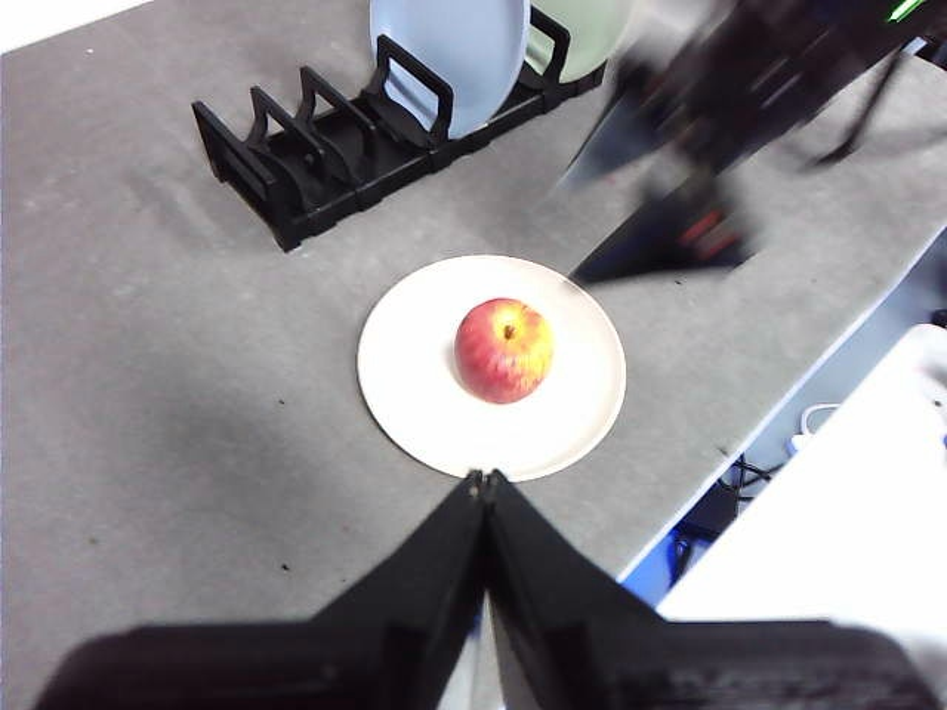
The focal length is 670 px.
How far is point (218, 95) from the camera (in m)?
0.674
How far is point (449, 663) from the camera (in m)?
0.089
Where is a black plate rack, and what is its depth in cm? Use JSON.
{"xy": [298, 164], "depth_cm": 60.4}
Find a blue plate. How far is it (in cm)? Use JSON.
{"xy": [446, 51], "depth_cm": 62.7}
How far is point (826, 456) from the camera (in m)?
0.518
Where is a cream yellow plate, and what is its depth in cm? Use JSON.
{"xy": [416, 401], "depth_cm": 49.6}
